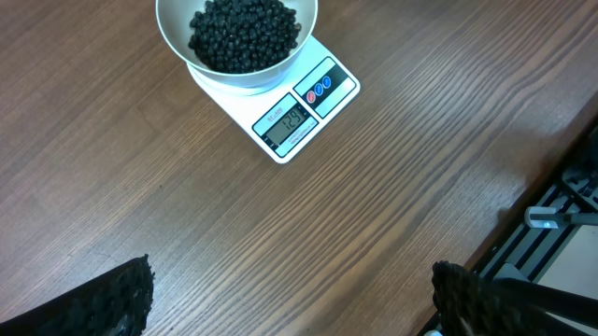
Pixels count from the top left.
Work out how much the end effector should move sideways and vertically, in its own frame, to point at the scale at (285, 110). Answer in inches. left 0.7 / down 1.2
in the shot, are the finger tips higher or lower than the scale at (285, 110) lower
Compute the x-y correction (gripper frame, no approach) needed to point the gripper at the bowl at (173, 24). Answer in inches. left 5.5 / up 2.7
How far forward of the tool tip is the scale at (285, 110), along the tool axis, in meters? 0.303
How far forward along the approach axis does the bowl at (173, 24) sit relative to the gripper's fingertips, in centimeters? 29.6
